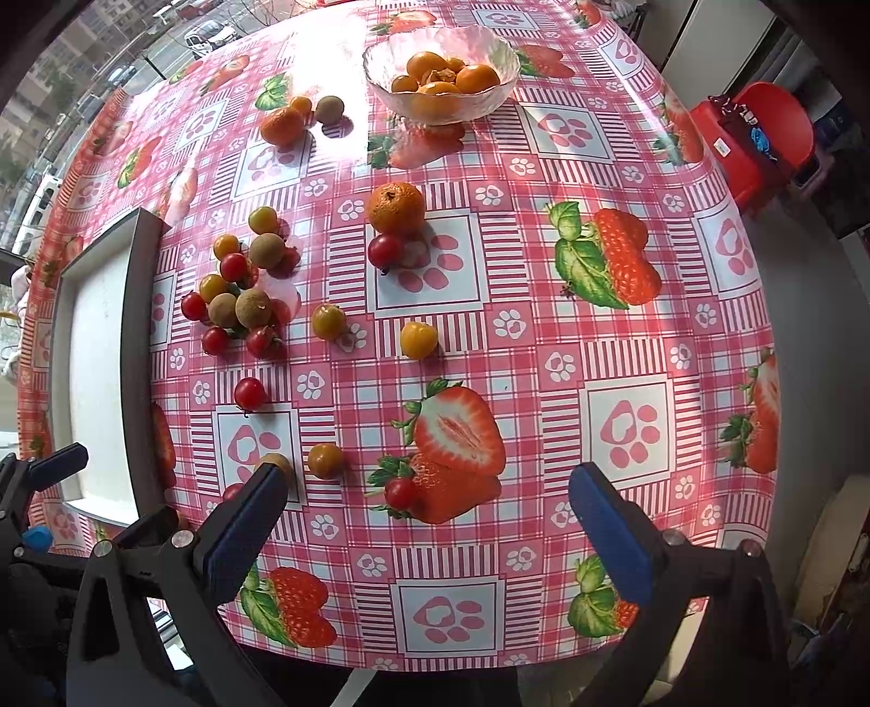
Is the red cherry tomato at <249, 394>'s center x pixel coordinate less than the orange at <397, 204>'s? Yes.
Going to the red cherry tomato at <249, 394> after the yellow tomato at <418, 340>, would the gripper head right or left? Left.
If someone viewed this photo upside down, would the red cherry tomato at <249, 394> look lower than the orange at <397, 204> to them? No.
